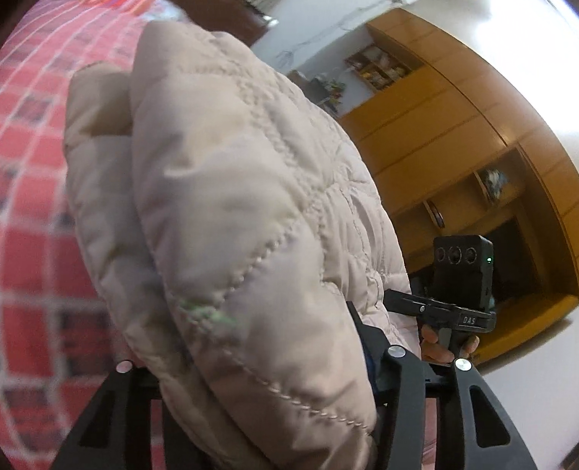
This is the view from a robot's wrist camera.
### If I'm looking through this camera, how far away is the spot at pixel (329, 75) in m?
2.38 m

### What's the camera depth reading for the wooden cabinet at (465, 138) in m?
1.22 m

